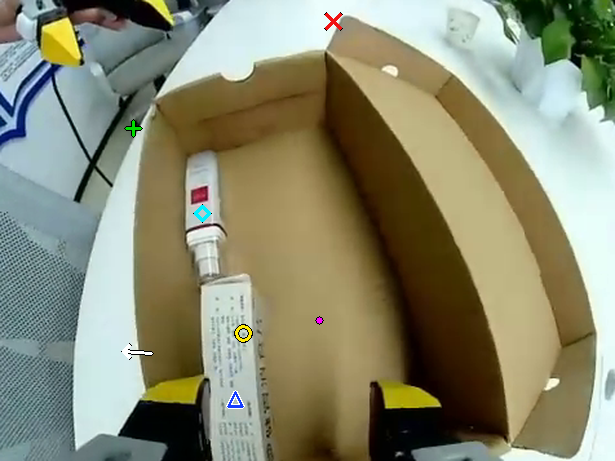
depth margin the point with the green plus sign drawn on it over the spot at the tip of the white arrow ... 130.1 cm
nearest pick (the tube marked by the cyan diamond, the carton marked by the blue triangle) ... the carton
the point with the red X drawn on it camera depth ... 43.6 cm
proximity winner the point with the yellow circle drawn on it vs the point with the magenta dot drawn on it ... the point with the yellow circle drawn on it
